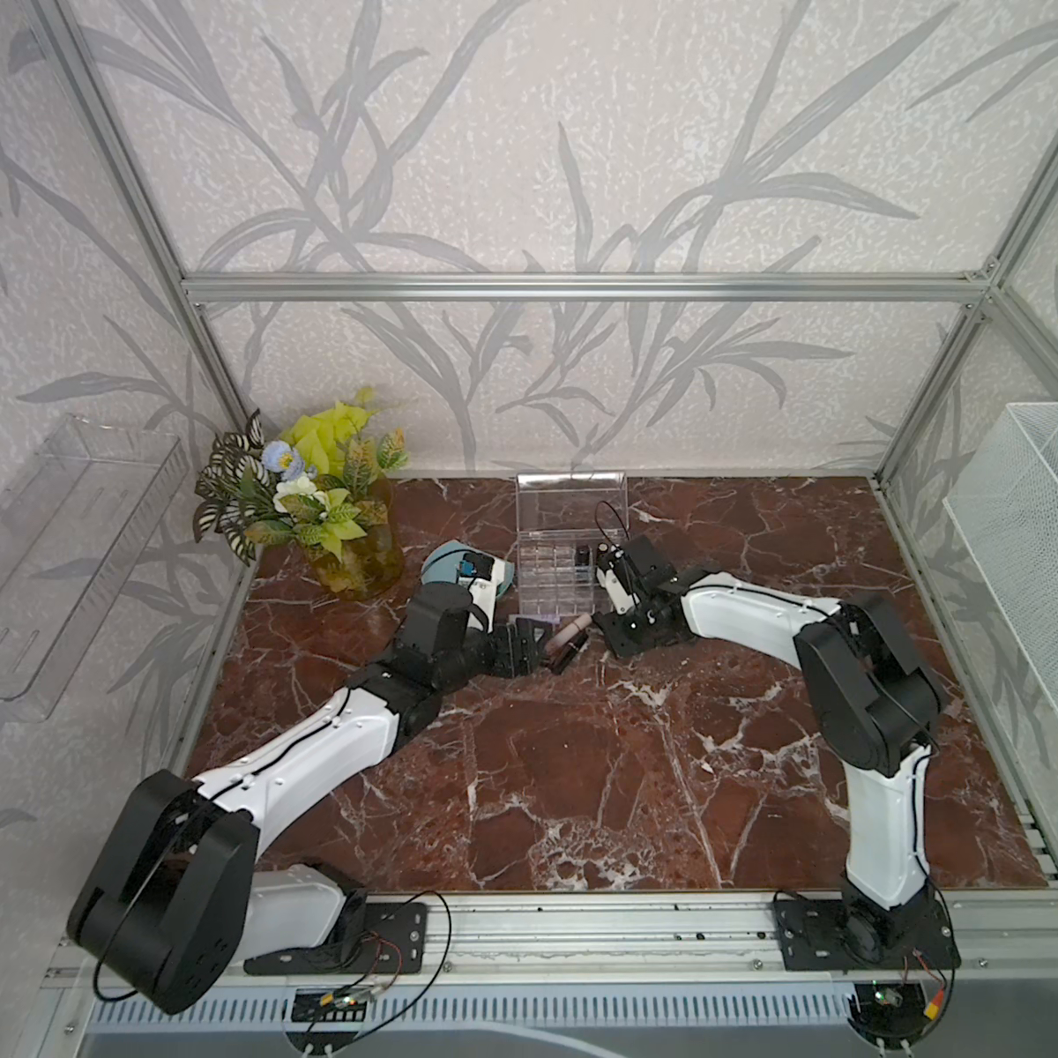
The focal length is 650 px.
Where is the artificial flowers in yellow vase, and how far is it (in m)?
(318, 484), 0.903 m
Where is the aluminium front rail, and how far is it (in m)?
(480, 942), 0.760 m
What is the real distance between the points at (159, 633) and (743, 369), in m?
1.010
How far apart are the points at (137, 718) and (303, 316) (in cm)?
63.2
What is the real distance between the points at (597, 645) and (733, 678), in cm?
20.9
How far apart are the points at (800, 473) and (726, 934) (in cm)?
81.7
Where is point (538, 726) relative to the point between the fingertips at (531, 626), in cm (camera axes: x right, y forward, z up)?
0.8, 6.2, -15.2
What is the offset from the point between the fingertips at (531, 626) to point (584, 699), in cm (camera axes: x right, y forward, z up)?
7.6, 8.8, -12.0
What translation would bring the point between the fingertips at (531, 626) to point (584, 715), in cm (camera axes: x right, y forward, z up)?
7.4, 7.5, -13.9
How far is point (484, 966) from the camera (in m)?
0.742
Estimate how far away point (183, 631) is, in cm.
100.8
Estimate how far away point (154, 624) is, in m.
0.933
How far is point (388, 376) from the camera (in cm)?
110.6
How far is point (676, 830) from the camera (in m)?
0.832
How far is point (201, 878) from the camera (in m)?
0.416
